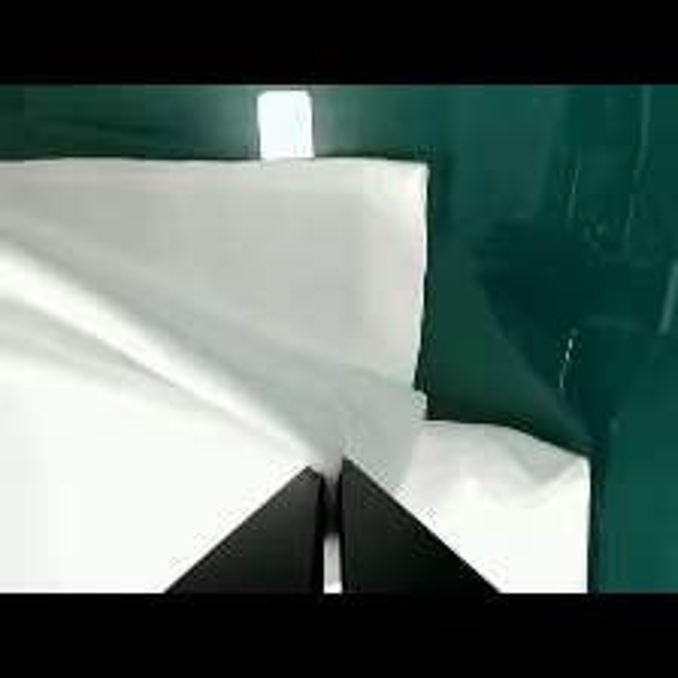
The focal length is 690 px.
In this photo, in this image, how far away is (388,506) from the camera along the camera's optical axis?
0.445 ft

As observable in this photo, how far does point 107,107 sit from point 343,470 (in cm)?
17.5

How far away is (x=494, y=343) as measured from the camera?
0.839 ft

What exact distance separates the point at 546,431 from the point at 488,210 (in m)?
0.086

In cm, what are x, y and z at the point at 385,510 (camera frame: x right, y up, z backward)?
(1.8, -2.6, -13.4)

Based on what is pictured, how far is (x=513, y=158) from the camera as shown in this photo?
232 millimetres

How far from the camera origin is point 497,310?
251mm

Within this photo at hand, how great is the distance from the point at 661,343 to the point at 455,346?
0.226 ft

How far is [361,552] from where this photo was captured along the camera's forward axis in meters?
0.119

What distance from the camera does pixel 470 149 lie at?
23.5 cm

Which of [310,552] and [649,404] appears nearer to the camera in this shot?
[310,552]

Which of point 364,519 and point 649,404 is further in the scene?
point 649,404

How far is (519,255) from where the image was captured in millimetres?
242

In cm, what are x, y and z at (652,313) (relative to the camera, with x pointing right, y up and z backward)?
(12.1, 2.2, -23.6)

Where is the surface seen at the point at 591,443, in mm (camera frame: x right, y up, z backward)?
(111, -25, -258)

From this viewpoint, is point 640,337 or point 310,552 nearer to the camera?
point 310,552

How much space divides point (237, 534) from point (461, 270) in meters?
0.158

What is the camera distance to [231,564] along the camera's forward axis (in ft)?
0.369

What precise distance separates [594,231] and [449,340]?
0.202ft

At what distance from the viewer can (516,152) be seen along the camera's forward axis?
231mm
